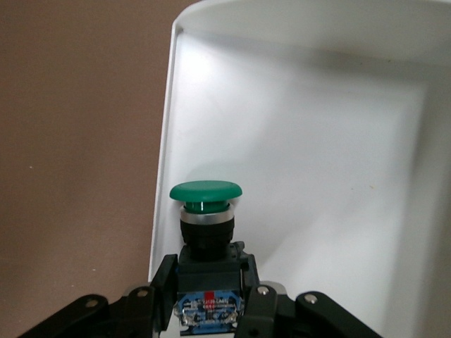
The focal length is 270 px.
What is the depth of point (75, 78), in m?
0.237
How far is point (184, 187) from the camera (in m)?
0.141
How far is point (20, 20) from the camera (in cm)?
23.0
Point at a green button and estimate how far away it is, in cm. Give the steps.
Location: (202, 196)
Edges: (170, 197), (235, 197)
Apparent size = 235 − 170 = 65 px
Real size ≈ 3.3 cm
Distance from the camera = focal length × real size / apparent size = 270 × 3.3 / 65 = 13.7 cm
